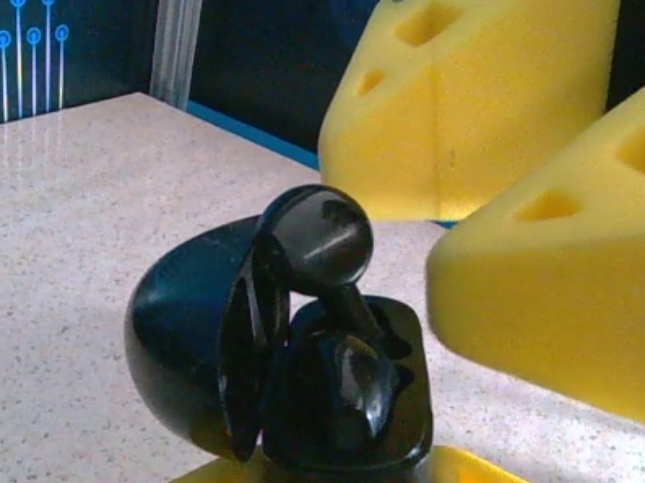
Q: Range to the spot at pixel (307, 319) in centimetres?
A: The spot at pixel (307, 319) is at a depth of 8.9 cm.
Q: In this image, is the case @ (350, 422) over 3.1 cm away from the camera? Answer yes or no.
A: yes
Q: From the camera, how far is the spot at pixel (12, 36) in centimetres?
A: The spot at pixel (12, 36) is at a depth of 64.6 cm.
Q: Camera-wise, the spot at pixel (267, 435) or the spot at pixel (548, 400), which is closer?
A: Of the spot at pixel (267, 435) and the spot at pixel (548, 400), the one in front from the camera's view is the spot at pixel (267, 435).
